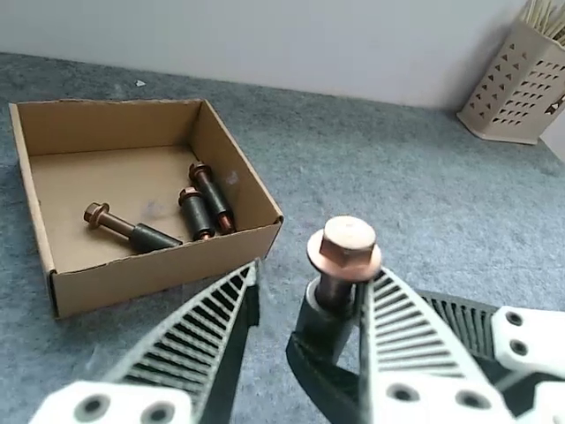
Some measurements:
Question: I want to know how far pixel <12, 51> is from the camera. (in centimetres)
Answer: 41 cm.

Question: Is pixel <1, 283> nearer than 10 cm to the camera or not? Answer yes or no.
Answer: no

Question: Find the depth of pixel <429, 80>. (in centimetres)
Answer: 62 cm.

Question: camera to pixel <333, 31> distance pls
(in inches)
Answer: Looks like 20 in.

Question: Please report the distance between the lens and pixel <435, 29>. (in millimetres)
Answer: Roughly 554 mm from the viewpoint.

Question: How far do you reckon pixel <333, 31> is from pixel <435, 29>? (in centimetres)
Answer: That's roughly 16 cm.

